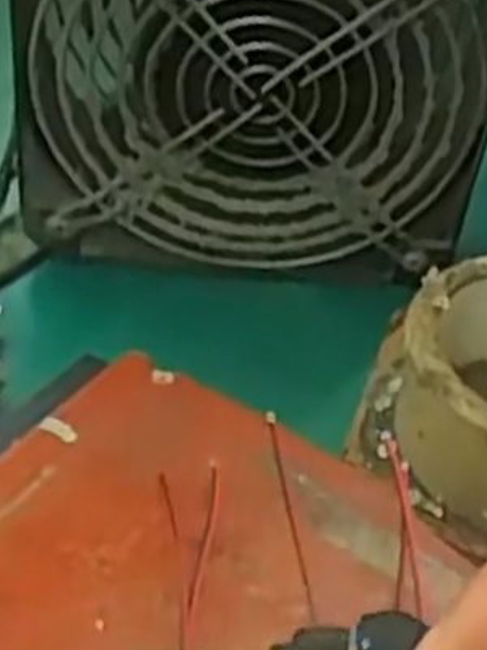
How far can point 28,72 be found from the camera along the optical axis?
0.379 meters

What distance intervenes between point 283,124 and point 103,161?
0.060 metres

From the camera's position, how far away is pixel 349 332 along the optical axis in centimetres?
44.8

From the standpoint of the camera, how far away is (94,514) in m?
0.296

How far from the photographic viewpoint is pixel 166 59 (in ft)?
1.209

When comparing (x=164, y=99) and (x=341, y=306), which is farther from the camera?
(x=341, y=306)

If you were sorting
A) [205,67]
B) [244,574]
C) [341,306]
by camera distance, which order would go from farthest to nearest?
1. [341,306]
2. [205,67]
3. [244,574]

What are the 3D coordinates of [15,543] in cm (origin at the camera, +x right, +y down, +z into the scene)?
(-5.4, 5.2, 28.9)

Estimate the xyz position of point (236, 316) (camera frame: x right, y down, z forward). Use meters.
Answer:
(-0.002, -0.003, 0.443)

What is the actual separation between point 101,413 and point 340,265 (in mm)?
135

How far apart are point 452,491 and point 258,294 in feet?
0.401

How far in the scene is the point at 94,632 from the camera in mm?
272

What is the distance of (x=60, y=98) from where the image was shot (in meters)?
0.381

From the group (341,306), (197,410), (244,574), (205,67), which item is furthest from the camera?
(341,306)

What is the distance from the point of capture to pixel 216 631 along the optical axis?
0.276 metres

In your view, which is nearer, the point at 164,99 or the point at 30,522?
the point at 30,522

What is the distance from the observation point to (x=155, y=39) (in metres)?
0.364

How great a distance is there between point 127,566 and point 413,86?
0.177 m

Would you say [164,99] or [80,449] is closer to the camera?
[80,449]

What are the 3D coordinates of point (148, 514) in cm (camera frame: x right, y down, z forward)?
(-2.3, 4.7, 29.7)

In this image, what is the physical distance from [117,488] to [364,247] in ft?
0.504

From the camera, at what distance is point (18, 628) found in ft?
0.888

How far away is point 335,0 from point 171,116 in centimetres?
6.4
